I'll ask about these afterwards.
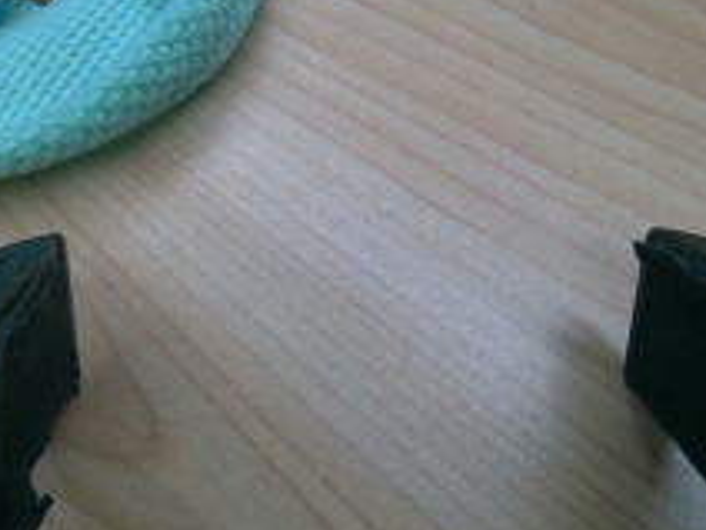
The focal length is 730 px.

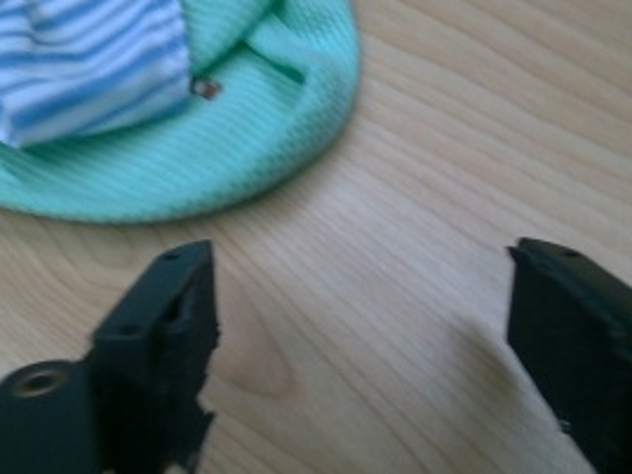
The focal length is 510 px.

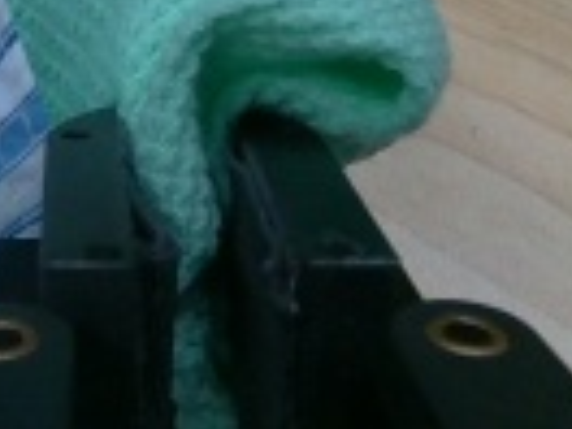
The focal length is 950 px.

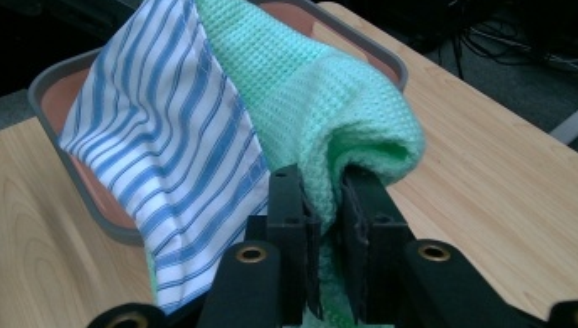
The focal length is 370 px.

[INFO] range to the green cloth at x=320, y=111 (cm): 9
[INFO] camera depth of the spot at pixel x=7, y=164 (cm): 35
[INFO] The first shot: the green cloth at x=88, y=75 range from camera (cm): 12
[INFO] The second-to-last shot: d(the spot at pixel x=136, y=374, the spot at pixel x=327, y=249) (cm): 2
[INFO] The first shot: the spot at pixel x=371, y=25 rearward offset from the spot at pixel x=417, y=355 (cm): 3
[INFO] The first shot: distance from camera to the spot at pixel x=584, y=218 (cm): 12
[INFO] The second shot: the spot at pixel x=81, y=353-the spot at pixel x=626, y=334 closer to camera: spot at pixel x=626, y=334
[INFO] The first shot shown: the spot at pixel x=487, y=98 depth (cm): 13
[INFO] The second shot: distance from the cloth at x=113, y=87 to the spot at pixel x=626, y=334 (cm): 13
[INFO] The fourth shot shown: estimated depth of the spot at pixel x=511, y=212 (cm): 33
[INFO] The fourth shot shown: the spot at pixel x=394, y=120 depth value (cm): 9
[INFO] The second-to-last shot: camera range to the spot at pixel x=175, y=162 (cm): 9
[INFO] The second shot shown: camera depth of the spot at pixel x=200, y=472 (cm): 10
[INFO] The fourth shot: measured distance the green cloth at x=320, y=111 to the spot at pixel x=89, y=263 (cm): 28
